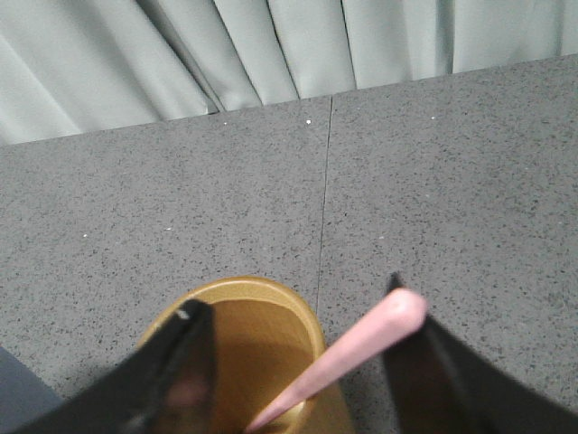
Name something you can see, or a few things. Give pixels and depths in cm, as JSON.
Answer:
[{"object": "chopstick", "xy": [349, 358], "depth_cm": 11.6}]

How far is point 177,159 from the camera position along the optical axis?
52.4 cm

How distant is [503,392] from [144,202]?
0.455 m

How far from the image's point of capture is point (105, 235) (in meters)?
0.459

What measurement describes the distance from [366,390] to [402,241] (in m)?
0.123

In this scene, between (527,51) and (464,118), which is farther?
(527,51)

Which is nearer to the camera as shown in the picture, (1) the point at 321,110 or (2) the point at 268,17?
(2) the point at 268,17

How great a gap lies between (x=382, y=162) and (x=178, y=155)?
0.243 meters

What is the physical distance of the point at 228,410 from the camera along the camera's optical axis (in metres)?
0.239

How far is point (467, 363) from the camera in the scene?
0.078 metres

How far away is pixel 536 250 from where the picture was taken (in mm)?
325

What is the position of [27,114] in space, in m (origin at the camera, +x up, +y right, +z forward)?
(0.126, -0.353, 0.613)

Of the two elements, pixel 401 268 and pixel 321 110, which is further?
pixel 321 110

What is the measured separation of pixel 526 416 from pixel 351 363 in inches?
2.28

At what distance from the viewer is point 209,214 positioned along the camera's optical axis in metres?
0.441

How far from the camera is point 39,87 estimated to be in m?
0.576

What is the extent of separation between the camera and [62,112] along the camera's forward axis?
0.604 meters

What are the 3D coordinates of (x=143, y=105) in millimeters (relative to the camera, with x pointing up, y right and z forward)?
(132, -187, 584)
